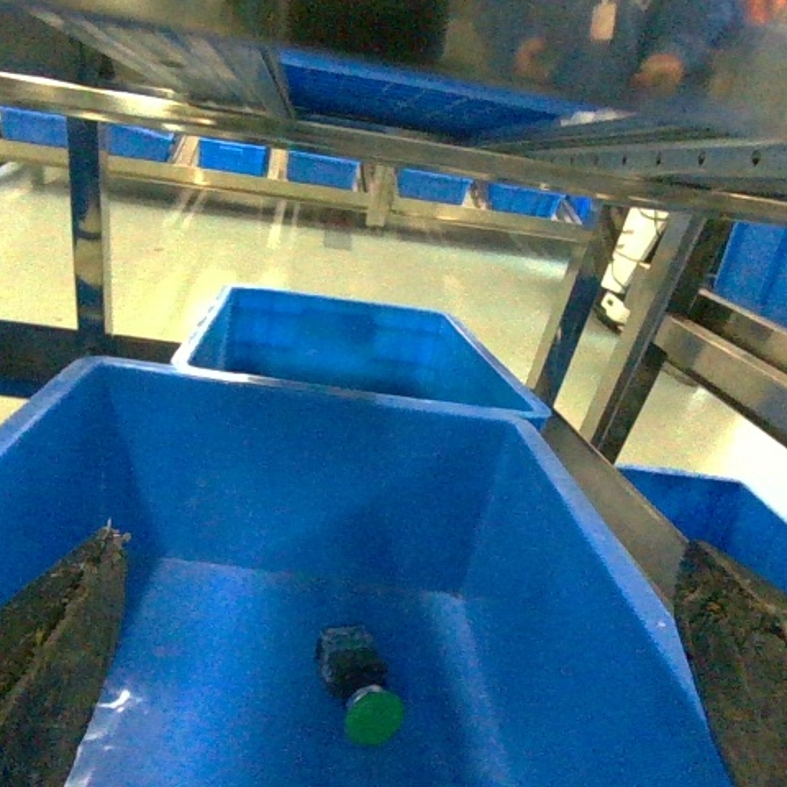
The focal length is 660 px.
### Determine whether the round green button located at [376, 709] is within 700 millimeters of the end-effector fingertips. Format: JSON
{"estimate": true}

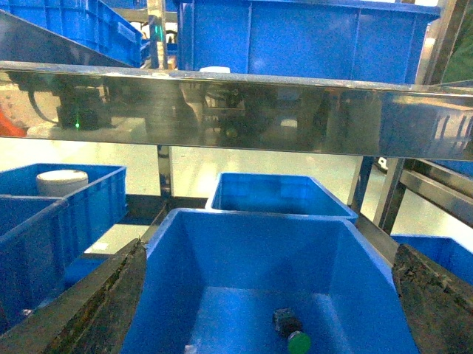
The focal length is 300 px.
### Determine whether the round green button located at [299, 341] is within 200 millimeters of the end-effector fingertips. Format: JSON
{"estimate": false}

